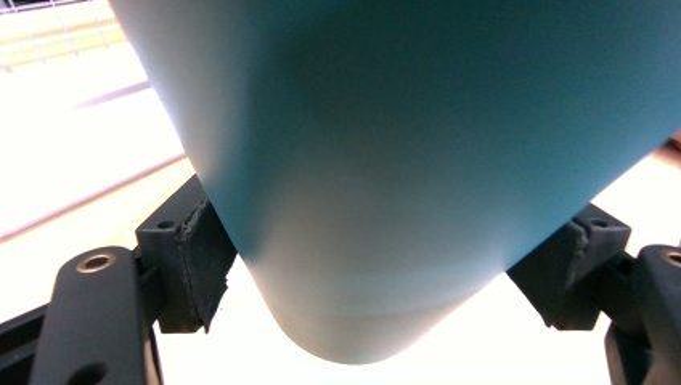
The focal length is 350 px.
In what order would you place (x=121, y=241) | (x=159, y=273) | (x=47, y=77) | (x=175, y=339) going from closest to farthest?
(x=159, y=273) < (x=175, y=339) < (x=121, y=241) < (x=47, y=77)

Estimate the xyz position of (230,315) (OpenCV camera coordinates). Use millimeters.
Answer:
(-60, 67, 191)

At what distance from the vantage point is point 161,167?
0.251 m

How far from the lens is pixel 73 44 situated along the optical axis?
13.04 inches

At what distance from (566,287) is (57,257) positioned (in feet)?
0.808

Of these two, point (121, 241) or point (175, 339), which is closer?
point (175, 339)

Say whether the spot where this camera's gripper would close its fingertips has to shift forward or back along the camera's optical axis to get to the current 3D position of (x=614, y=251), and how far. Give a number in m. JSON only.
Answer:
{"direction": "back", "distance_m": 0.037}

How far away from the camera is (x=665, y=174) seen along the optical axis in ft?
1.067

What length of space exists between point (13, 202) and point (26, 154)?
41mm

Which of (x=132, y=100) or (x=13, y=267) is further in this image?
(x=132, y=100)

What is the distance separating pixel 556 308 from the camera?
0.081 meters

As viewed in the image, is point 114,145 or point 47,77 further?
point 47,77

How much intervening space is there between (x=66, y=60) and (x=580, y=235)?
1.268 feet

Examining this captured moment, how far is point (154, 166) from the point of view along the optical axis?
244mm

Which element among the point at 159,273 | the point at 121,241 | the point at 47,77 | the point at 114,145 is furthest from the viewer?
the point at 47,77

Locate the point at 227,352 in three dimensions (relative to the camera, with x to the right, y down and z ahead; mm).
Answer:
(-58, 82, 178)

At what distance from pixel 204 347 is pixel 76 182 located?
13.7 centimetres

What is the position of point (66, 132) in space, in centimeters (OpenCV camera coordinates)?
(-19.4, -4.3, 24.5)

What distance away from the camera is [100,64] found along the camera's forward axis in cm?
30.0

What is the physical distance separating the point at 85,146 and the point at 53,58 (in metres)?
0.148

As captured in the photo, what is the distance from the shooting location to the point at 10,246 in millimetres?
200

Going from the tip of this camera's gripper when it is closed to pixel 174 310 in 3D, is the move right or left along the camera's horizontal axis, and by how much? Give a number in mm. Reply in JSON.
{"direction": "left", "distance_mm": 47}

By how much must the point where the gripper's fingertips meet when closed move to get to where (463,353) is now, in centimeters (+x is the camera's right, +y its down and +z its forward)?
(5.8, 8.7, 8.1)

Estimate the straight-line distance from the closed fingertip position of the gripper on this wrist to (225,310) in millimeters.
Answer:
126

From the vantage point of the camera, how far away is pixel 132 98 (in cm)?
27.5

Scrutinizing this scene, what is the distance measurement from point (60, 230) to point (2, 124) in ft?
0.330

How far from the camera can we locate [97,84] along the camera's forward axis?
28.1 cm
